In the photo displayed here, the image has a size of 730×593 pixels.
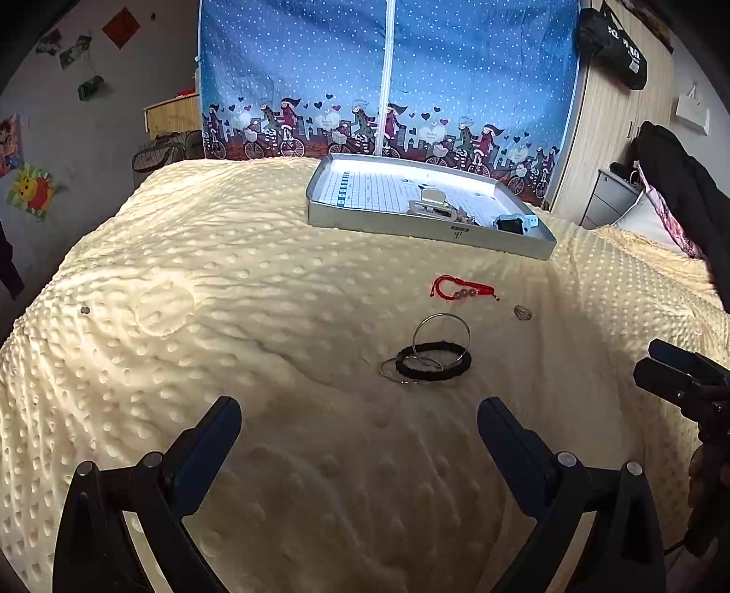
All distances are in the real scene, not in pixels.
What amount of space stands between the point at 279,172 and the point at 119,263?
1.027 ft

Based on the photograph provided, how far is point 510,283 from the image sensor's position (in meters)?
0.302

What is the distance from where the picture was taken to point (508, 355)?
0.205m

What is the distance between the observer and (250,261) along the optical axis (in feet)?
0.781

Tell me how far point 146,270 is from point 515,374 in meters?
0.315

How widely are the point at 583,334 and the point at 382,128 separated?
37.12 inches

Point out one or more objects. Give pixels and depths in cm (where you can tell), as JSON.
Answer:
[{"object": "blue cartoon curtain", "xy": [345, 71]}, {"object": "black braided bracelet", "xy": [433, 362]}, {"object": "cream dotted blanket", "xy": [272, 284], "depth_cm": 21.9}, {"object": "small silver ring", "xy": [523, 312]}, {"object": "black bag", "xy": [617, 49]}, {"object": "shallow grey tray", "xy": [428, 231], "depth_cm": 33.2}]

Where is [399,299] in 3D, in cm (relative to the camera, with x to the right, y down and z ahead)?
(3.0, 0.3, 24.6)

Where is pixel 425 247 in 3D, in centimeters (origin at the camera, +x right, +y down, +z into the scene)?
(6.9, -5.6, 31.7)

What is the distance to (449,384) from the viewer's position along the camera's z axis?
0.551 feet

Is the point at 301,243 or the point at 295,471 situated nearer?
the point at 295,471

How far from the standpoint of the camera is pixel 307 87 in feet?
2.674

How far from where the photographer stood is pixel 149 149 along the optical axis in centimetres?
92.5

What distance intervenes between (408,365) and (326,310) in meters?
0.071

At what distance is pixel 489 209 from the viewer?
0.454 m

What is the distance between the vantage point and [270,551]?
68 millimetres

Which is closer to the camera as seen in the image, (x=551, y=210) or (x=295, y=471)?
(x=295, y=471)

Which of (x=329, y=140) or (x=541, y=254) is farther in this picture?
(x=329, y=140)
